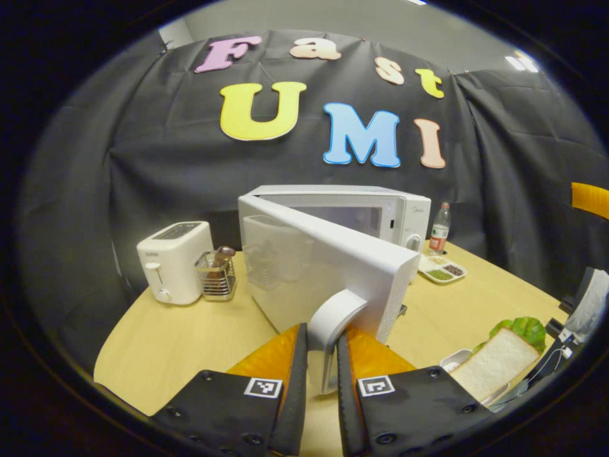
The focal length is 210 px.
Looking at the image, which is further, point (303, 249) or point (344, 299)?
point (303, 249)

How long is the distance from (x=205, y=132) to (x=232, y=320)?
751 mm

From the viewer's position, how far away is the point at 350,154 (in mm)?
800

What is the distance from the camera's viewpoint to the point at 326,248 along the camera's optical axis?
0.481 ft

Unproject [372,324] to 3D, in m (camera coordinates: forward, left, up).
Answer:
(0.113, -0.043, -0.071)

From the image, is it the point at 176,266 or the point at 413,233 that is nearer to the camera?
the point at 176,266

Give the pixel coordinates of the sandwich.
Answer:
(498, 362)

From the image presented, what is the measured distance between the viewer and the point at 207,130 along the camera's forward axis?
2.148ft

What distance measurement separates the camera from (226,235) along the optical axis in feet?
2.58

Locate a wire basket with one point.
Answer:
(216, 274)

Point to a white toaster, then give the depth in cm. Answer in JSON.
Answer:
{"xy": [174, 259], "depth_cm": 39.5}

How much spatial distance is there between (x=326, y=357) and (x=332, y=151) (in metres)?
0.82

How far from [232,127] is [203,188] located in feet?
0.97

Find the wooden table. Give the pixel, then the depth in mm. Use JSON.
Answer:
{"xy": [178, 343], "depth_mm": 298}

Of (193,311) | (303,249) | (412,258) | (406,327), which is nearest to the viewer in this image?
(412,258)

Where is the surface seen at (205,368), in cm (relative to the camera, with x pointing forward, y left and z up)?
(25.2, 18.9, -28.7)

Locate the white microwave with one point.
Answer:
(368, 206)

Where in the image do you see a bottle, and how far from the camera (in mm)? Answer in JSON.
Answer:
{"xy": [439, 229], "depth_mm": 667}

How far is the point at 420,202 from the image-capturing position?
438mm

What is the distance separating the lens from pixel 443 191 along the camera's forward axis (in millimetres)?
908

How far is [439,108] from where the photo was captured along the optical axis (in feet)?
2.62

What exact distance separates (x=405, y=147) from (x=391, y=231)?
2.082 ft

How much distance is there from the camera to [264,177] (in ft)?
2.48
